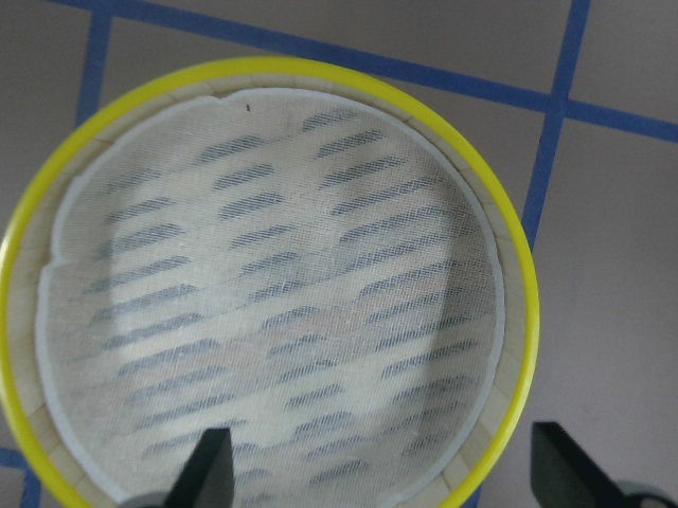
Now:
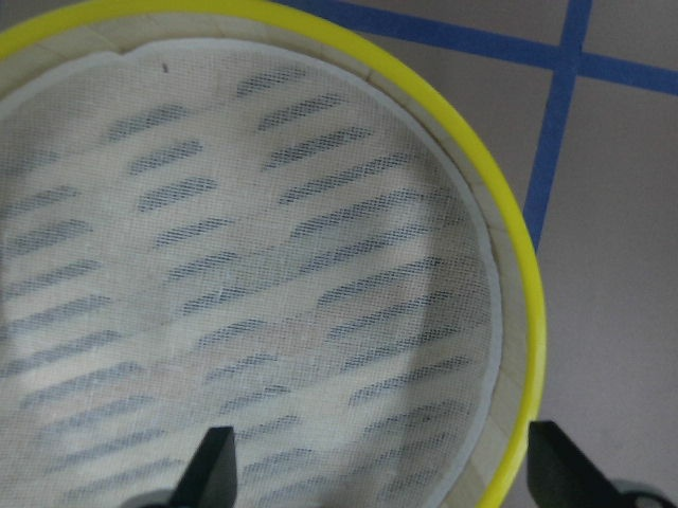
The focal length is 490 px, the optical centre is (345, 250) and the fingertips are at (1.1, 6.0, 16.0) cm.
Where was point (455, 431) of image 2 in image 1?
[466, 399]
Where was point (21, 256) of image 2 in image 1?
[128, 252]
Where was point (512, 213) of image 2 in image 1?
[514, 226]
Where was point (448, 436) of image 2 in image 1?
[460, 403]
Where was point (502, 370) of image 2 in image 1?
[504, 349]
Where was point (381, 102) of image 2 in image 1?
[415, 138]
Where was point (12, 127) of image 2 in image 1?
[128, 151]
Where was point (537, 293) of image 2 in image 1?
[534, 287]
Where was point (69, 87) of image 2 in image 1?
[174, 121]
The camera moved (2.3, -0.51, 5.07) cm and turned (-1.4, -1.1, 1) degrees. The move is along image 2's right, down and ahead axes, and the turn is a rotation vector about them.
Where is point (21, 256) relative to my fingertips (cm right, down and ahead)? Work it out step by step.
Match in image 1: (128, 252)
Lens distortion: small
Without the rotation = (128, 252) rotated by (1.4, 1.1, -1) degrees = (139, 244)
Parallax in x = 139 - 21 = 118 px
Pixels from centre = 139 - 345 = -206 px
Depth = (focal length · move right - pixels from centre · move ahead) / parallax = (490 · 2.3 - (-206) · 5.07) / 118 = (1127 - (-1044.42)) / 118 = 2171.42 / 118 = 18.4 cm
Right of the camera = (x - centre x) · depth / focal length = (21 - 345) · 18.4 / 490 = -12.2 cm
Down from the camera = (y - centre y) · depth / focal length = (256 - 250) · 18.4 / 490 = 0.2 cm
From the fingertips = (right, down, depth) - fingertips = (-12.2, 0.2, 18.4) - (1.1, 6.0, 16.0) = (-13.3, -5.8, 2.4) cm
Would the fingertips close on that exact spot? no
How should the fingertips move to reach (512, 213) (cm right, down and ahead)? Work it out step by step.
Match in image 1: (514, 226)
Lens distortion: small, but the point shifts too little to triangulate reliably
Depth ≈ 15.2 cm
Right of the camera = (x - centre x) · depth / focal length = (512 - 345) · 15.2 / 490 = 5.2 cm
Down from the camera = (y - centre y) · depth / focal length = (213 - 250) · 15.2 / 490 = -1.1 cm
From the fingertips = (right, down, depth) - fingertips = (5.2, -1.1, 15.2) - (1.1, 6.0, 16.0) = (4.1, -7.1, -0.8) cm
Would the fingertips close on that exact spot? no
